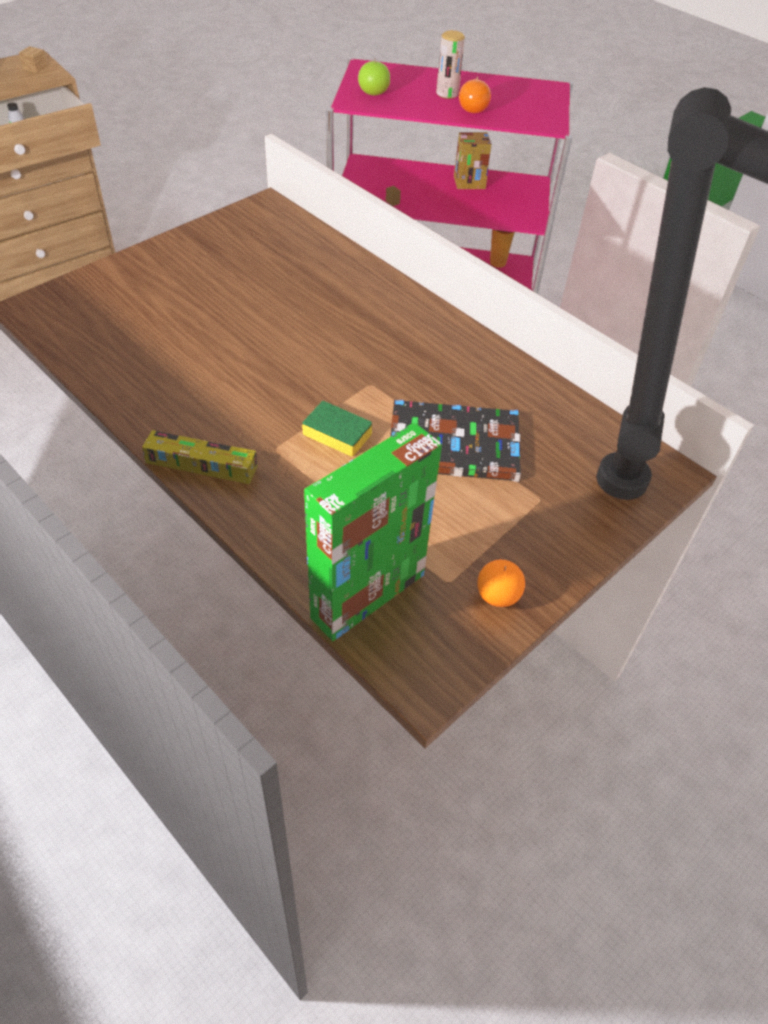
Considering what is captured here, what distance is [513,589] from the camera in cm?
129.4

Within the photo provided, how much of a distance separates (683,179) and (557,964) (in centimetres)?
149.6

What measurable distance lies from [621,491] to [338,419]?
524mm

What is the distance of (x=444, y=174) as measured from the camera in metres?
2.247

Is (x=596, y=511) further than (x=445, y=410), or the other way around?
(x=445, y=410)

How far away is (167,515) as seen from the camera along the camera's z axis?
7.927 feet

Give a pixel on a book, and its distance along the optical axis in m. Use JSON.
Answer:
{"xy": [467, 437], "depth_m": 1.549}

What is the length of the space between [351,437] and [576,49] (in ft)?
13.416

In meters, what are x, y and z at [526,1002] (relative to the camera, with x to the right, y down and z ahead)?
(0.284, 0.976, 1.670)

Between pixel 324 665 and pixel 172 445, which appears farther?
pixel 324 665

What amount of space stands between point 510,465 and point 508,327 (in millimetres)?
385

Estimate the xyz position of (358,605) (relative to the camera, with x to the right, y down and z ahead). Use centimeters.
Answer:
(-3.9, 14.1, 126.9)

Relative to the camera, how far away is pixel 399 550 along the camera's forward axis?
124.9cm

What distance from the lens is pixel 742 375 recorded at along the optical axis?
2.923 m

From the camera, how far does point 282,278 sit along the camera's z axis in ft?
6.142

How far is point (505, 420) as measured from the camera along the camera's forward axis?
62.27 inches

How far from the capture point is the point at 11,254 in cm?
279.6

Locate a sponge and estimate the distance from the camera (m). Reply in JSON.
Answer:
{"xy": [337, 428], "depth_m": 1.532}

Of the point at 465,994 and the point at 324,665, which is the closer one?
the point at 465,994
